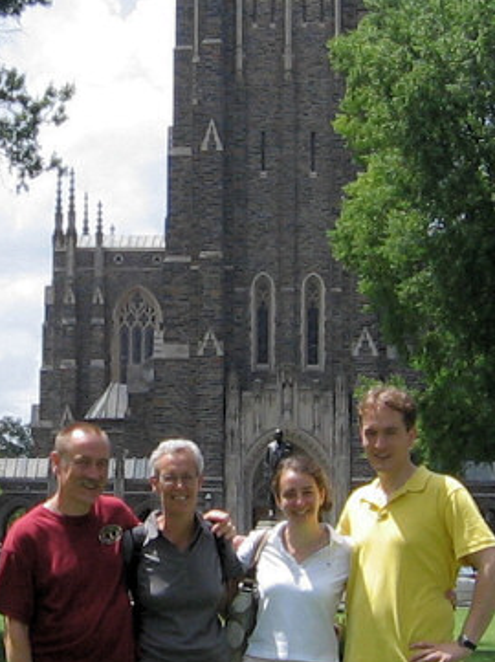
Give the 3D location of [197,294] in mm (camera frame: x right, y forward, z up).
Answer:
(-1848, 68008, 1350)

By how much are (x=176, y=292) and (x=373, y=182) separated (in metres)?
25.7

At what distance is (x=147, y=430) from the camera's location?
72.1m

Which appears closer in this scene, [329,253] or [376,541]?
[376,541]

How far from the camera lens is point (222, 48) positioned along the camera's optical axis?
68395mm

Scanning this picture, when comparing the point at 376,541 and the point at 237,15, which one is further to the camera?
the point at 237,15

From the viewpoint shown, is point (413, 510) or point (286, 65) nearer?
point (413, 510)

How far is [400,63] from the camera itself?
3996 cm

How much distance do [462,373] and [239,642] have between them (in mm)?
34424

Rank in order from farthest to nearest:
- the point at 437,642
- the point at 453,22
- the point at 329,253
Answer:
the point at 329,253
the point at 453,22
the point at 437,642

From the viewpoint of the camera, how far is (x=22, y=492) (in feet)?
234

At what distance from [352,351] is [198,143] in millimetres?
9552

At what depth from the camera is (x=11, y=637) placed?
20.3 ft

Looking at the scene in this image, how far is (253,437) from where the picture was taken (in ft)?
221

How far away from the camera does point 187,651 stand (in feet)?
20.7

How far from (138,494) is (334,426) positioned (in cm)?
760

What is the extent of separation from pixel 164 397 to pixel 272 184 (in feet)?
29.0

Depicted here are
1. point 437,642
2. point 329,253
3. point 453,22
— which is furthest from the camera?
point 329,253

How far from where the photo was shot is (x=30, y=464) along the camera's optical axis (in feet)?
240

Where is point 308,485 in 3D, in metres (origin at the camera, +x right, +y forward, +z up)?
(0.21, 6.36, -0.53)

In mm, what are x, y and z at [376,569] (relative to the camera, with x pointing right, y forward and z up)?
(435, 6251, -801)

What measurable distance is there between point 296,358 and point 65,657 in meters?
62.6

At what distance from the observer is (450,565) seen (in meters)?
6.27
